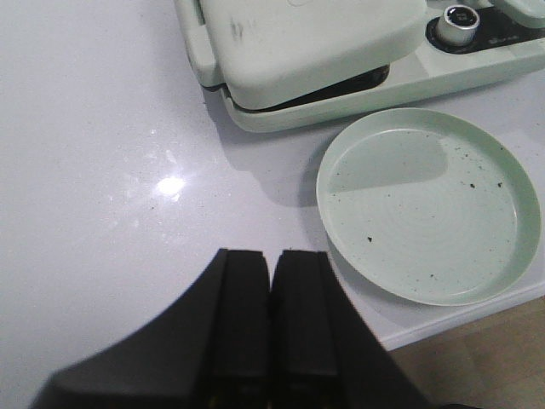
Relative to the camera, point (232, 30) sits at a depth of 13.0 inches.
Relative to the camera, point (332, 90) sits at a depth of 13.9 inches.
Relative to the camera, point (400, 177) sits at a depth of 14.9 inches.
